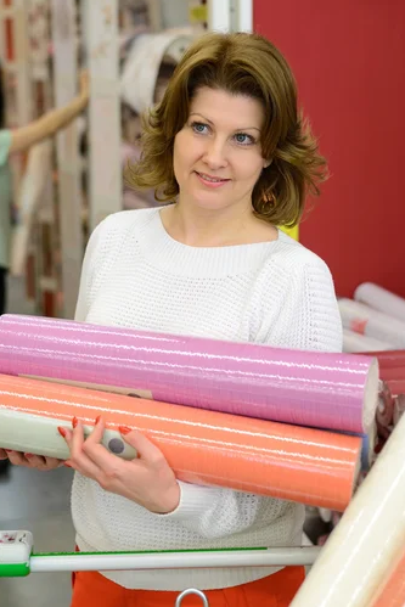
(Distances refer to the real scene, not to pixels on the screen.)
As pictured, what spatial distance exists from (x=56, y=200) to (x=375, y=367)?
5119mm

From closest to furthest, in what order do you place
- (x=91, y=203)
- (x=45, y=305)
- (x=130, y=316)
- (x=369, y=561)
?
1. (x=369, y=561)
2. (x=130, y=316)
3. (x=91, y=203)
4. (x=45, y=305)

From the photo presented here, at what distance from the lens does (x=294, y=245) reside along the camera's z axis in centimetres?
147

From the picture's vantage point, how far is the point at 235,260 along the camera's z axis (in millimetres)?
1454

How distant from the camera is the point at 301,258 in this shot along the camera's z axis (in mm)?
1399

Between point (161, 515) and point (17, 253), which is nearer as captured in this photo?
point (161, 515)

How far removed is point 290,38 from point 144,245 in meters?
1.29

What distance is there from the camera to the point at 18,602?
3.11 meters

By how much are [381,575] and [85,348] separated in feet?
1.69

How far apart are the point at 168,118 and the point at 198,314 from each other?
0.32 metres

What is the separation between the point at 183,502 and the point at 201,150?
51 cm

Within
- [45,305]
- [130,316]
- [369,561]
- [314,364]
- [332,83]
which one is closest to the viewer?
[369,561]

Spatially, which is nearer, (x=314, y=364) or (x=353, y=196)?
(x=314, y=364)

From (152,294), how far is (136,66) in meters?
2.39

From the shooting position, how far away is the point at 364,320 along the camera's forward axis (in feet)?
8.99

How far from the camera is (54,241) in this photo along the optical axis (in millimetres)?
6340

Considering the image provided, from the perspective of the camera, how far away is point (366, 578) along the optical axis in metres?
1.00

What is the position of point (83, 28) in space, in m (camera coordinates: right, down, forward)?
(-0.66, -1.53, 5.30)

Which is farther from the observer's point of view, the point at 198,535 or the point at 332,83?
the point at 332,83

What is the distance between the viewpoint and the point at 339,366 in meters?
1.19

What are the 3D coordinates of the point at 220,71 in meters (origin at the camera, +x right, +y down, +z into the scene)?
(0.03, -0.34, 1.40)

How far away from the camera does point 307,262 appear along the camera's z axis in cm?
140

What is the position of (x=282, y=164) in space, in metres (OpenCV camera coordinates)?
(0.13, -0.22, 1.54)
